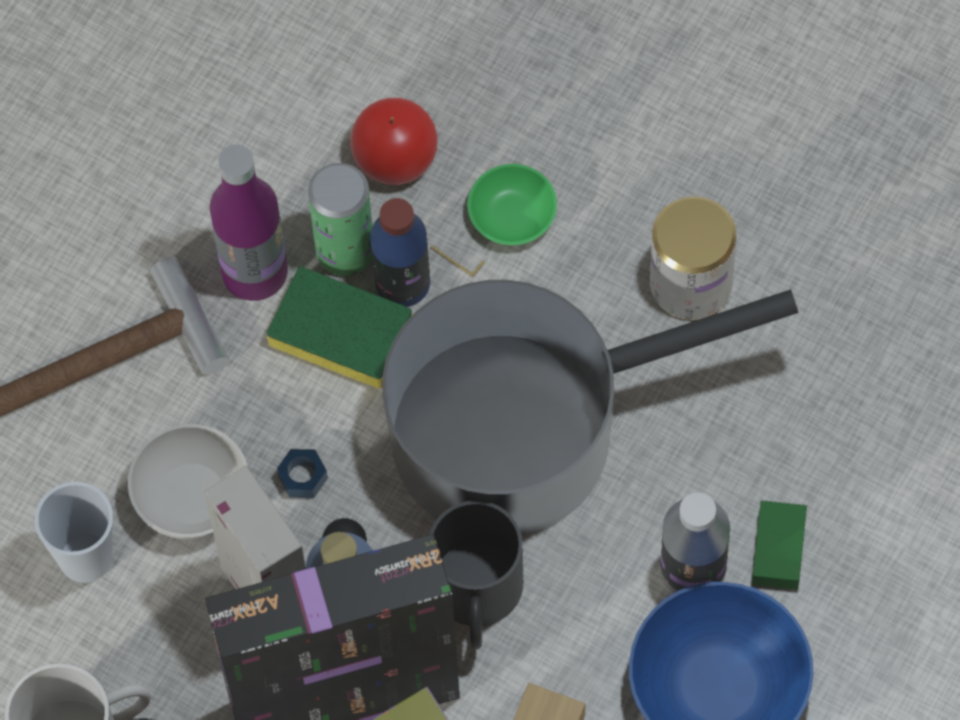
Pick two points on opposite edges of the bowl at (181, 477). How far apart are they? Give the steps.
Real size ≈ 10.1 cm
Endpoints: (157, 530), (206, 426)
Apparent size = √((206 − 157)² + (530 − 426)²) = 115 px
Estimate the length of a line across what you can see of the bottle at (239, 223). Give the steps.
Real size ≈ 5.8 cm
Endpoints: (213, 228), (279, 216)
Apparent size = √((279 − 213)² + (228 − 216)²) = 67 px
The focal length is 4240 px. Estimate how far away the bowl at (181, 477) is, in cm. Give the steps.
Depth = focal length × real size / apparent size = 4240 × 10.1 / 115 = 372.4 cm
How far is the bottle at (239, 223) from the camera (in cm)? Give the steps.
Depth = focal length × real size / apparent size = 4240 × 5.8 / 67 = 367.0 cm
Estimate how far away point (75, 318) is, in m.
3.801
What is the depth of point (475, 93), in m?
3.880
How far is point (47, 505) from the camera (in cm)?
363.9
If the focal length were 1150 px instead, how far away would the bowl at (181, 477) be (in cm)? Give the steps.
Depth = focal length × real size / apparent size = 1150 × 10.1 / 115 = 101.0 cm
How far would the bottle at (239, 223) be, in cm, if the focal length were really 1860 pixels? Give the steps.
Depth = focal length × real size / apparent size = 1860 × 5.8 / 67 = 161.0 cm
